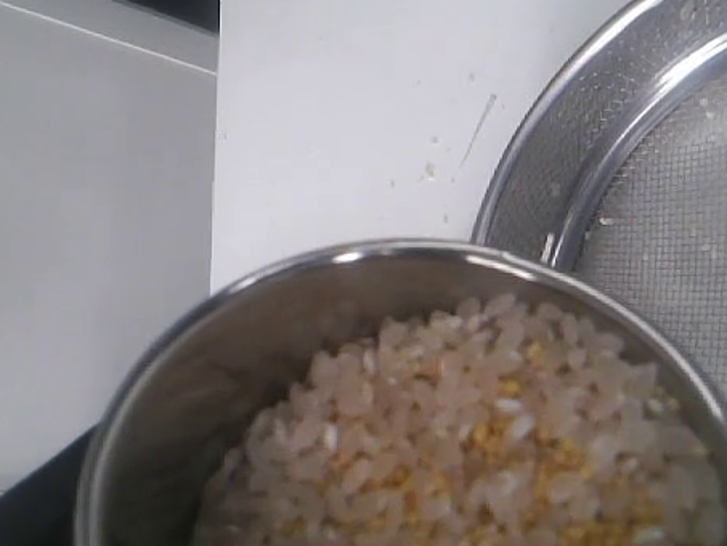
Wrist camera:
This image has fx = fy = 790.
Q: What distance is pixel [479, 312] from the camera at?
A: 10.5 cm.
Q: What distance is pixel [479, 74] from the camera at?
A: 36.7 cm.
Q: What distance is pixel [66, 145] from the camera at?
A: 97.5 cm.
